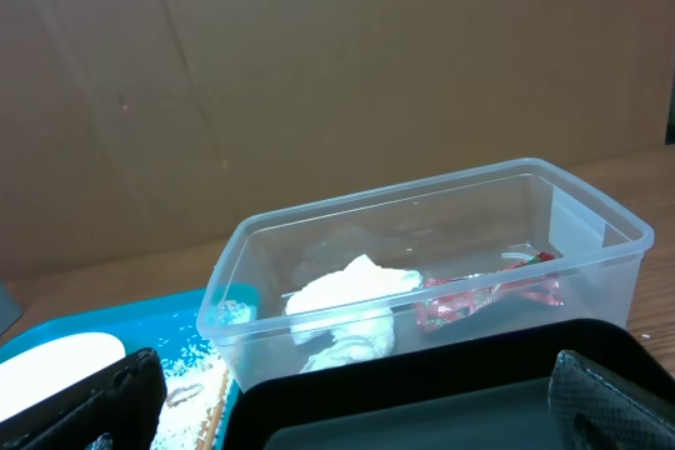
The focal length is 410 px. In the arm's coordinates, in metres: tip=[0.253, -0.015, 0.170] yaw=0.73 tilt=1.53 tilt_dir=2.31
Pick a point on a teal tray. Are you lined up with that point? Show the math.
Teal tray: pixel (151, 324)
Going straight down, the gripper lands: below the image
Gap right in the image ≈ -0.274 m
Gap up in the image ≈ 0.283 m
Image right, in the arm's axes = (cos(yaw), sin(yaw)) = (cos(0.73), sin(0.73)) = (0.745, 0.667)
Image up, in the arm's axes = (-sin(yaw), cos(yaw)) = (-0.667, 0.745)
Move = gap right * image right + gap up * image up = -0.274 * (0.745, 0.667) + 0.283 * (-0.667, 0.745) = (-0.393, 0.028) m
New position = tip + move = (0.253, -0.015) + (-0.393, 0.028) = (-0.140, 0.013) m
Length of the move = sqrt((-0.393)^2 + 0.028^2) = 0.394 m
Lined up (within 0.02 m)? 0.394 >= 0.02, so no
